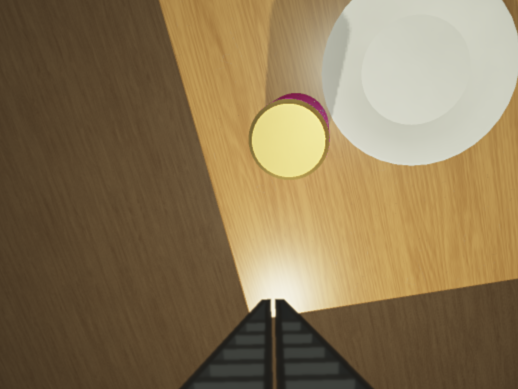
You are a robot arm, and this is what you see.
left or right from the fingertips to the plate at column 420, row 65: Right.
left or right from the fingertips to the can: Right.
left or right from the fingertips to the surface at column 425, row 251: Right.
left or right from the fingertips to the surface at column 494, row 159: Right.
measured depth of the plate: 46 centimetres.
